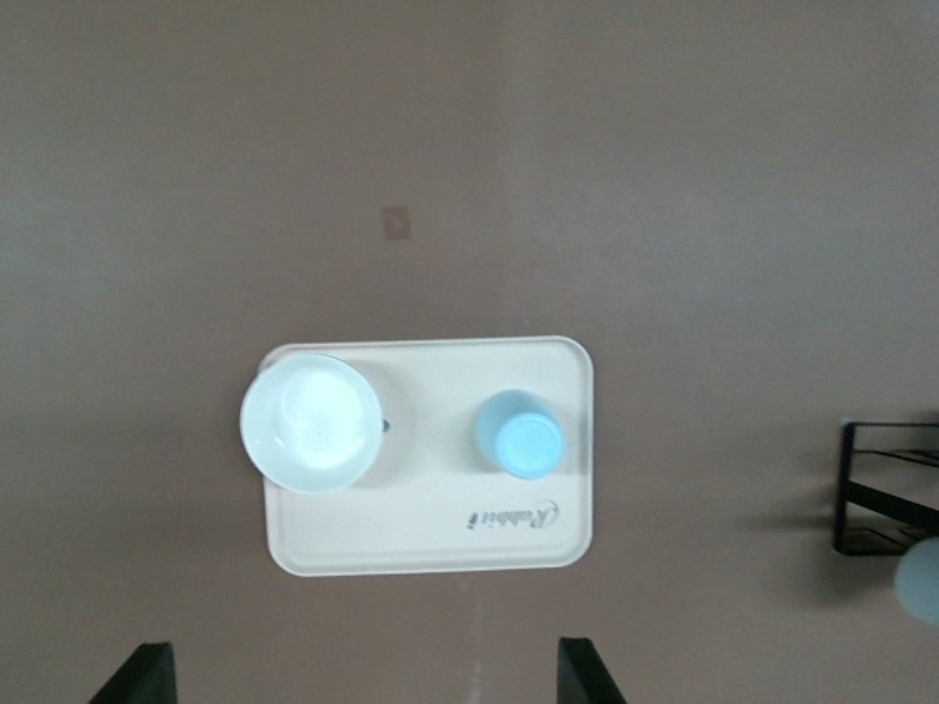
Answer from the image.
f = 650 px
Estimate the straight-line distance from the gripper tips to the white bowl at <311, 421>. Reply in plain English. The white bowl at <311, 421> lies roughly 42.7 centimeters from the fingertips.
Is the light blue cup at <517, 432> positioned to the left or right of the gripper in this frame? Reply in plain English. With respect to the fingers, the light blue cup at <517, 432> is located on the right.
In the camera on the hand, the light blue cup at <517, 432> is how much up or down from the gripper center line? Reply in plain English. In the wrist view, the vertical jog that puts the tool tip in line with the light blue cup at <517, 432> is 1.1 centimeters up.
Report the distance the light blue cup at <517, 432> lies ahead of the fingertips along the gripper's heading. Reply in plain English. The approach depth from the fingertips to the light blue cup at <517, 432> is about 35.3 centimeters.
